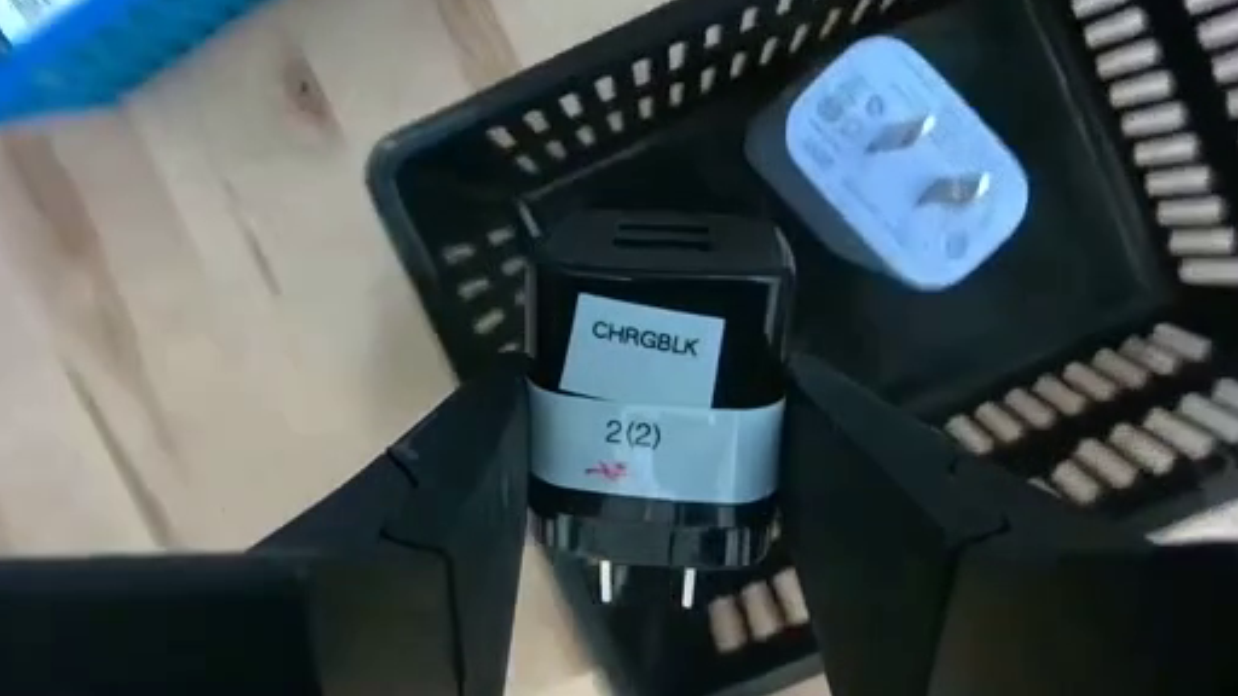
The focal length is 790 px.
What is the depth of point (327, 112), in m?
0.184
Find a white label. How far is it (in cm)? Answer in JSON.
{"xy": [649, 412], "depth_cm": 8.9}
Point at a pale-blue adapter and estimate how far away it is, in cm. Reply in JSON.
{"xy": [900, 158], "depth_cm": 13.7}
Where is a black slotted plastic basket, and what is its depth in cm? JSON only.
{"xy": [1173, 194], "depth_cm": 17.1}
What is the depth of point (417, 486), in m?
0.068
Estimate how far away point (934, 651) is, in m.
0.064
